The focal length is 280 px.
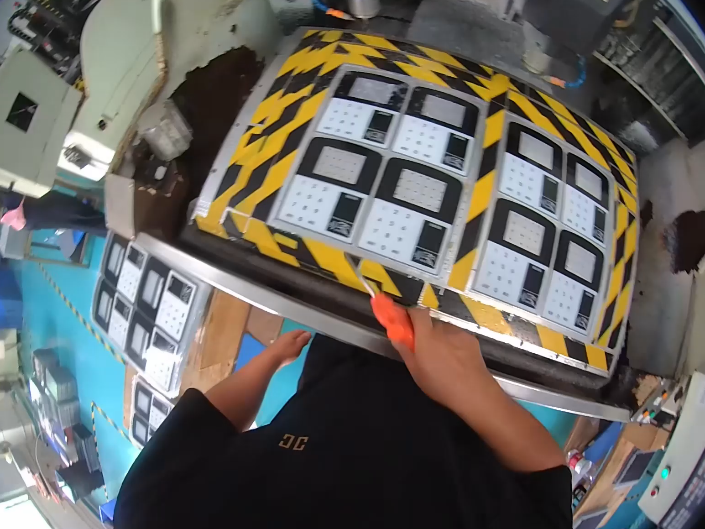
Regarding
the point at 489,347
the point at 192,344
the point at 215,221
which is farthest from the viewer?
the point at 192,344

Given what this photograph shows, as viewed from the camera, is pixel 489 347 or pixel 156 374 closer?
pixel 489 347

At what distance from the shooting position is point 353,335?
41.0cm

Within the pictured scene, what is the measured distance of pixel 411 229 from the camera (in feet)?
1.550

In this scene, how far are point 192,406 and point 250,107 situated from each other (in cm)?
58.2

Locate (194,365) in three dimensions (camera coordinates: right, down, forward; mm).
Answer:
(-384, 250, 581)

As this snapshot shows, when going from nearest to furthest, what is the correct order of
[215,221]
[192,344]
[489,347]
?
[489,347]
[215,221]
[192,344]

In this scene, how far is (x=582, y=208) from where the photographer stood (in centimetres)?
43.6

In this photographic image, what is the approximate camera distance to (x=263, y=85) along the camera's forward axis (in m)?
0.528

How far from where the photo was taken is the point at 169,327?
541mm

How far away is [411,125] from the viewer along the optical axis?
1.617ft

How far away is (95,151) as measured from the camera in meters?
0.691

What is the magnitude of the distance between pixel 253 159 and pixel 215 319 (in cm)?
37.8

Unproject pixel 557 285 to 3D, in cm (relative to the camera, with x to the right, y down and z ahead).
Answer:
(39.2, 3.9, 43.3)

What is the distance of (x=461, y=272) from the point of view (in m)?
0.459

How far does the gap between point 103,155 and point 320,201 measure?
0.968 metres

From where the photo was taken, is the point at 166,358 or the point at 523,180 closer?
the point at 523,180

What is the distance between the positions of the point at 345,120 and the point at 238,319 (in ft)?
1.836

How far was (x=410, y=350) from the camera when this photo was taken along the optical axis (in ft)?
1.035

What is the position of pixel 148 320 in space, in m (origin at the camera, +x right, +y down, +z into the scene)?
(-0.498, 0.139, 0.547)

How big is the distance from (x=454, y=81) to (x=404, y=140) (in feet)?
0.684

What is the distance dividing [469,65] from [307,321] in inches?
25.59
